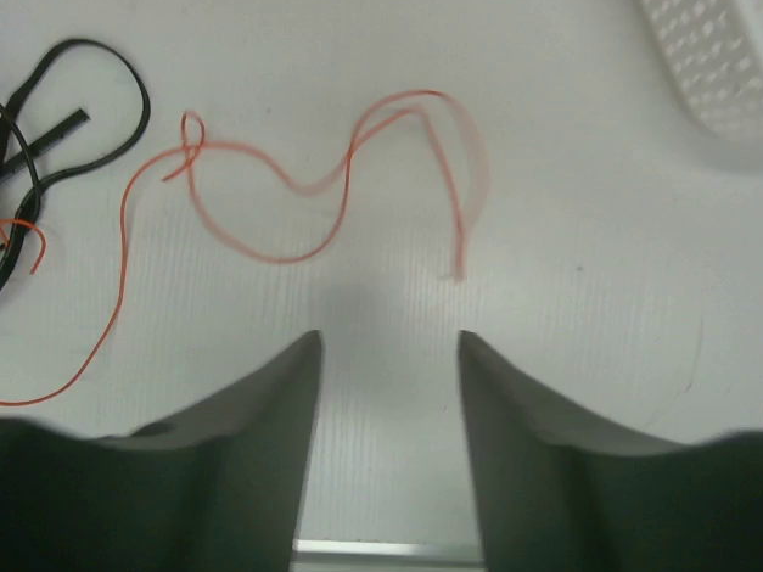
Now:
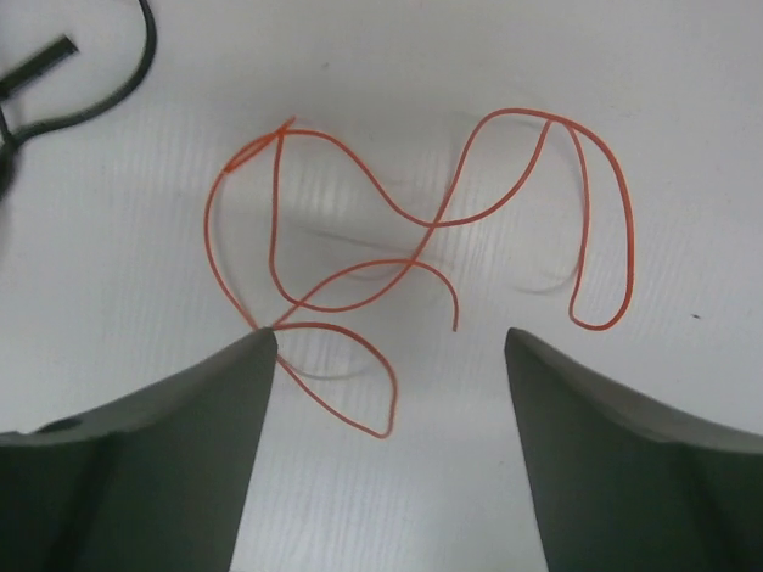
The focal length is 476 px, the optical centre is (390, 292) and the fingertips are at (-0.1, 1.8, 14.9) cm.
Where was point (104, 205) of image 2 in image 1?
[109, 227]
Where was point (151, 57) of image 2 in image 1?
[147, 119]
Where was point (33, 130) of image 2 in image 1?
[56, 177]
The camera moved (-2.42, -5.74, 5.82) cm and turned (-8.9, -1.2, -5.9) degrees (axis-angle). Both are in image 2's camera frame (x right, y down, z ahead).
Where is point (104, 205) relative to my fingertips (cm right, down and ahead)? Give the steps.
Same point in image 1: (109, 227)
Lens distortion: small
Without the rotation = (109, 227) rotated by (8.9, 1.2, 5.9) degrees = (124, 121)
Disparity in y = 121 − 205 = -84 px
Pixels from centre = 121 − 292 = -171 px
Depth = (focal length × move down − pixels from centre × move ahead) / disparity = (476 × (-5.74) − (-171) × 5.82) / (-84) = (-2732.24 − (-995.22)) / (-84) = -1737.02 / (-84) = 20.7 cm
Right of the camera ≈ -12.6 cm
Down from the camera ≈ -3.8 cm
Offset = (right, down, depth) − fingertips = (-12.6, -3.8, 20.7) − (-0.1, 1.8, 14.9) = (-12.5, -5.6, 5.8) cm
Between the fingers? no
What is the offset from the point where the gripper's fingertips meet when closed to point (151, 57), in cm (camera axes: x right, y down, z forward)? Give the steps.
Same point in image 1: (147, 119)
Lens distortion: small
Without the rotation = (147, 119) rotated by (8.9, 1.2, 5.9) degrees = (166, 6)
Disparity in y = 6 − 57 = -51 px
Pixels from centre = 6 − 292 = -286 px
Depth = (focal length × move down − pixels from centre × move ahead) / disparity = (476 × (-5.74) − (-286) × 5.82) / (-51) = (-2732.24 − (-1664.52)) / (-51) = -1067.72 / (-51) = 20.9 cm
Right of the camera ≈ -10.6 cm
Down from the camera ≈ -10.4 cm
Offset = (right, down, depth) − fingertips = (-10.6, -10.4, 20.9) − (-0.1, 1.8, 14.9) = (-10.5, -12.2, 6.0) cm
Between the fingers? no
